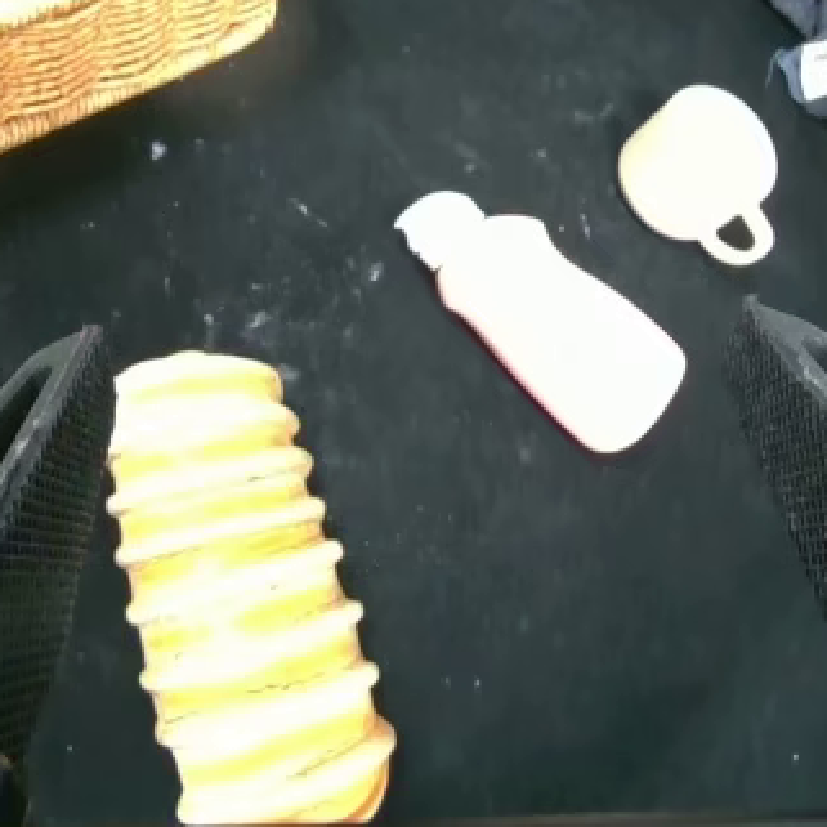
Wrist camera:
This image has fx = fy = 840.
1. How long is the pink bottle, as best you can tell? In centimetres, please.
Approximately 11.5 cm.
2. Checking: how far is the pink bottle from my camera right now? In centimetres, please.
Roughly 29.9 cm from the viewpoint.
